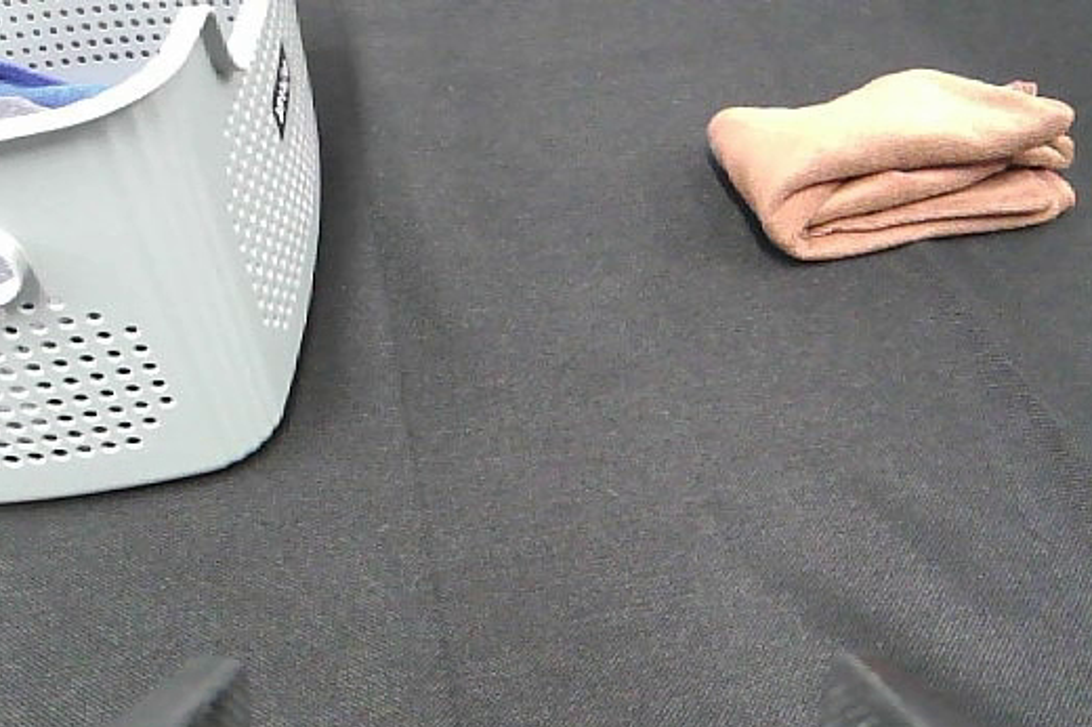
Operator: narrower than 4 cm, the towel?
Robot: No
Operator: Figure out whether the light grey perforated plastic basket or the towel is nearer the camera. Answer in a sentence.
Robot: The closer one is the light grey perforated plastic basket.
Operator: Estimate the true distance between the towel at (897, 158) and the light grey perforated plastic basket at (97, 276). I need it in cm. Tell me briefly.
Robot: I'd say 37.7 cm.
